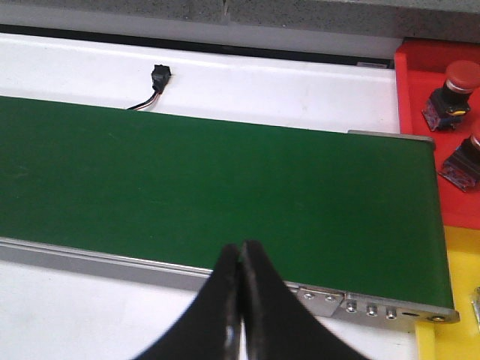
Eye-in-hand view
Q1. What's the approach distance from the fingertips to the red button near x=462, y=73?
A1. Roughly 28.3 cm

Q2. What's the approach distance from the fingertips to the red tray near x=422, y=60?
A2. Roughly 38.6 cm

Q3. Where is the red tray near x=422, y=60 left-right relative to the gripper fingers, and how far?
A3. Right 22.4 cm

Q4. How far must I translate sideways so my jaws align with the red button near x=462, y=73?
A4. Right 21.7 cm

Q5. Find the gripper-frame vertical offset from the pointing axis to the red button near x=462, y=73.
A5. Up 3.2 cm

